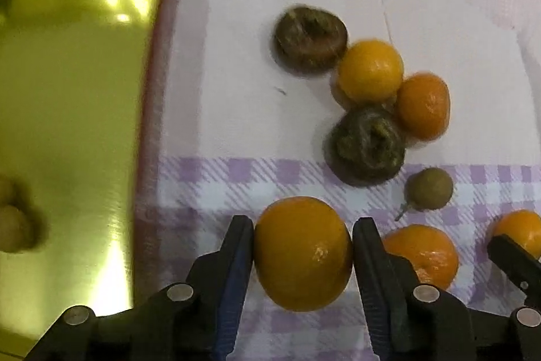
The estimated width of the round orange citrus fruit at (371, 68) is 0.036 m.
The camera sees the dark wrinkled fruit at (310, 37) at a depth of 0.185 m.
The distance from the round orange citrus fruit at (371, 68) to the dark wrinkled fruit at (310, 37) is 0.037 m.
